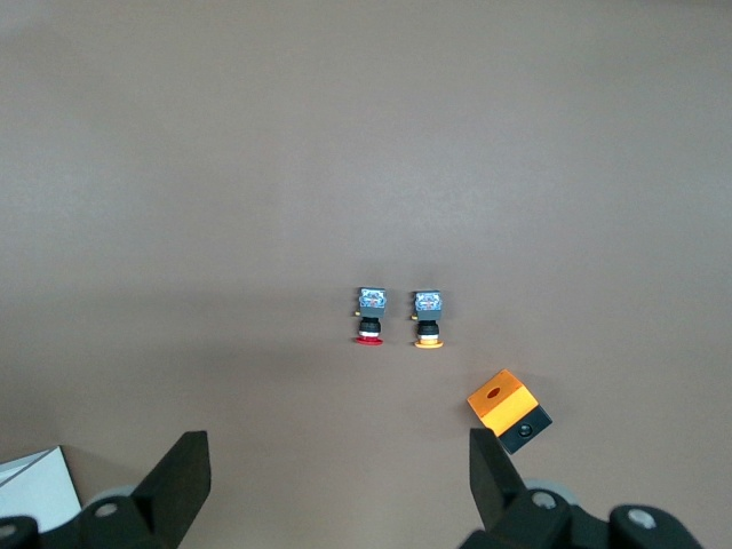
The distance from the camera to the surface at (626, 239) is 24.5 inches.
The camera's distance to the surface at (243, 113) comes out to 23.5 inches.
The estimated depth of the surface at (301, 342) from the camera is 24.6 inches.
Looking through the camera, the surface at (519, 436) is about 22.3 inches away.
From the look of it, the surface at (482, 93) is 23.6 inches from the camera.
